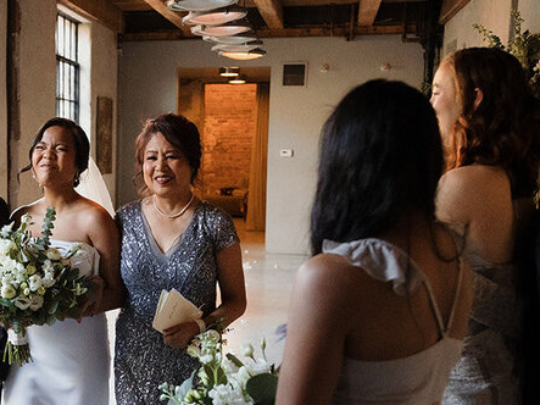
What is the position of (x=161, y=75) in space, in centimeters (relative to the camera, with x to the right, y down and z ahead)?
(-191, -222, 1641)

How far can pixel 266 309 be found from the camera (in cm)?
1007

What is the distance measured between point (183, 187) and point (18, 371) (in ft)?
2.99

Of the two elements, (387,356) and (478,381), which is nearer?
(387,356)

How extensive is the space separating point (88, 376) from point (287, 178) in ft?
41.9

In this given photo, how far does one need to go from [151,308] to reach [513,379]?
4.07ft

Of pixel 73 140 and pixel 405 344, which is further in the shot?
pixel 73 140

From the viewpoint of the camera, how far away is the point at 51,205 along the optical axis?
3445 mm

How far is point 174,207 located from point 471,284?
1601mm

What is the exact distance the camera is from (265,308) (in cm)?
1015

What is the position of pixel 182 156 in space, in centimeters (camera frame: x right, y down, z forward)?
(-32, -16, 336)

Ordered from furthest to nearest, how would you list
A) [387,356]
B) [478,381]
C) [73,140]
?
1. [73,140]
2. [478,381]
3. [387,356]

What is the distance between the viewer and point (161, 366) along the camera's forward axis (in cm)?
331

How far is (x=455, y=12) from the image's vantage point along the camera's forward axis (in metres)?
13.8

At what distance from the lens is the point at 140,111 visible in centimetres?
1661

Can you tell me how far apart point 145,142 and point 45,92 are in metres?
8.28

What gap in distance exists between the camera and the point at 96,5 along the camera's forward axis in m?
13.9

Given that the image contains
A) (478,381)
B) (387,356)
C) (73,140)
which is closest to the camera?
(387,356)

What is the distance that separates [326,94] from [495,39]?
9.83 metres

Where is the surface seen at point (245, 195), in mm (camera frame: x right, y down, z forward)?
(-606, -146, 22155)

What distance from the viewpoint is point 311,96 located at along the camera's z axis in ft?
53.0

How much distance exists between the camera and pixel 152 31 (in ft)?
53.0
